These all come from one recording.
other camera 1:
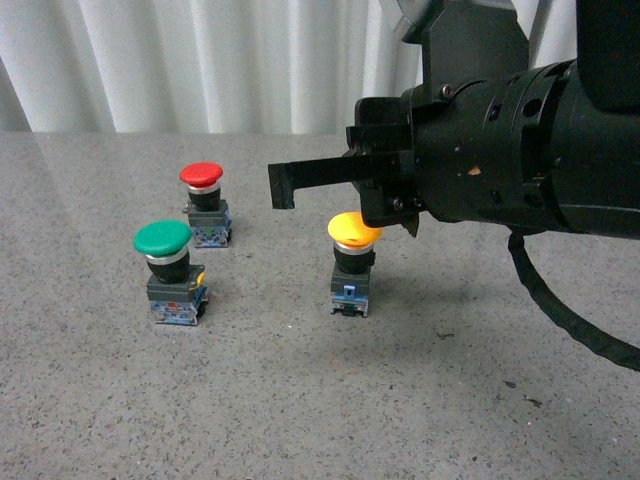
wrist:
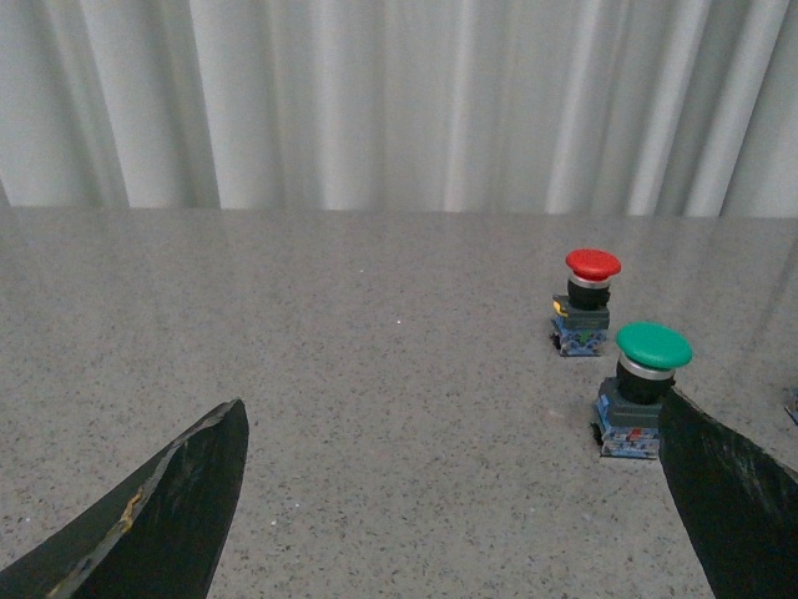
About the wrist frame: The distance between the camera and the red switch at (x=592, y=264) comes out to 14 in.
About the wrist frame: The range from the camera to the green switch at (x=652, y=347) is 10 in.
